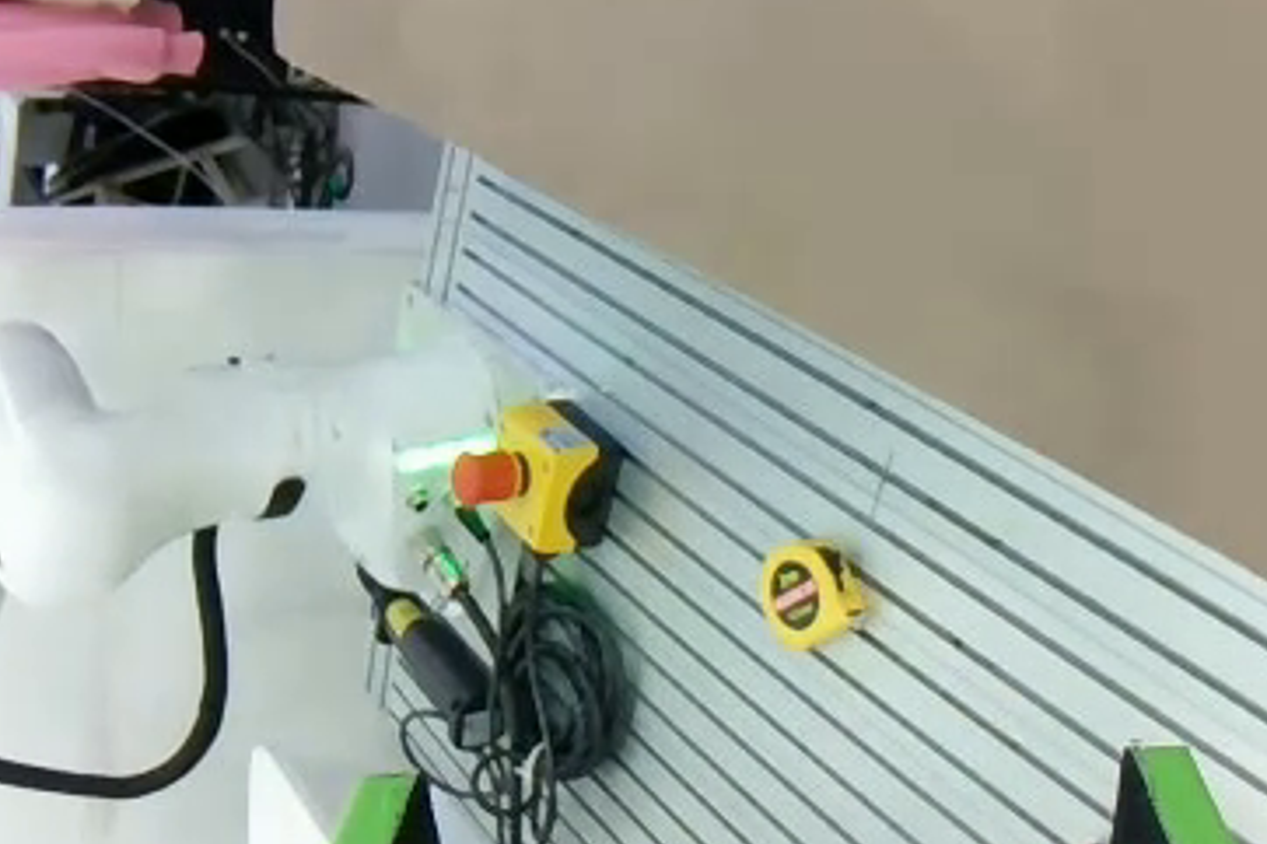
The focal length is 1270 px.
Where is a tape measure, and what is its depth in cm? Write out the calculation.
Location: (813, 593)
Opposite edges: (788, 549), (831, 636)
Apparent span = √((831 - 788)² + (636 - 549)²) = 97 px
Real span ≈ 5.6 cm
Depth = focal length × real span / apparent span = 1270 × 5.6 / 97 = 73.3 cm
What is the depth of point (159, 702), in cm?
205.9
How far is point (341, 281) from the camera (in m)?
2.005
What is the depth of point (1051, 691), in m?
0.609
